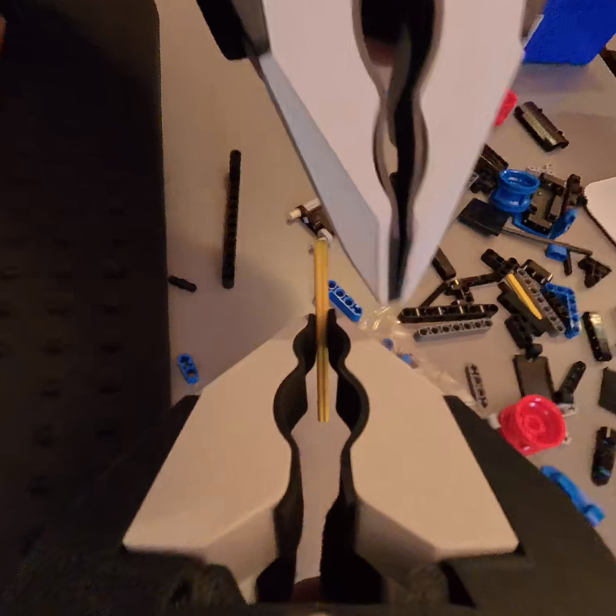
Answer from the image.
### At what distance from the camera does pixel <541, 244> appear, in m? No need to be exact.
0.33 m

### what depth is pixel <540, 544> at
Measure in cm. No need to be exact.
6 cm

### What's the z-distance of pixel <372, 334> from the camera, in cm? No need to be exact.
25 cm

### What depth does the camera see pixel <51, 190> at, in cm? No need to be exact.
25 cm

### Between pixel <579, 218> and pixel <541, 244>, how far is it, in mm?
59 mm

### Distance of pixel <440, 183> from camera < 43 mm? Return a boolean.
False

